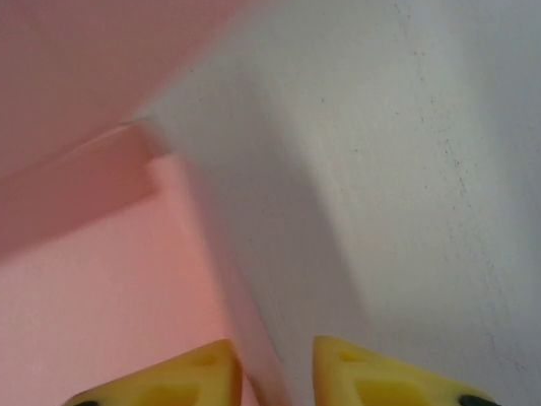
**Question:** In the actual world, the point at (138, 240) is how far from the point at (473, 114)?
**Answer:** The 3D distance between the point at (138, 240) and the point at (473, 114) comes to 0.102 meters.

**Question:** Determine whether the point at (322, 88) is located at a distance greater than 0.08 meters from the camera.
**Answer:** Yes.

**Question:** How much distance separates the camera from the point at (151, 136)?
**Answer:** The distance from the camera to the point at (151, 136) is 0.105 meters.

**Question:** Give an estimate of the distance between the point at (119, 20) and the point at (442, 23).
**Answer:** Straight-line distance, the point at (119, 20) to the point at (442, 23): 0.093 meters.

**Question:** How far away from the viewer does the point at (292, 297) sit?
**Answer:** Looking through the camera, the point at (292, 297) is about 0.110 meters away.

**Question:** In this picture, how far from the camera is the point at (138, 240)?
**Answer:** From the viewpoint of this photo, the point at (138, 240) is 0.107 meters away.

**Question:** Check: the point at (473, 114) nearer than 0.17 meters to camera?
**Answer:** Yes.

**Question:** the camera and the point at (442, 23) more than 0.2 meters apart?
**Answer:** No.

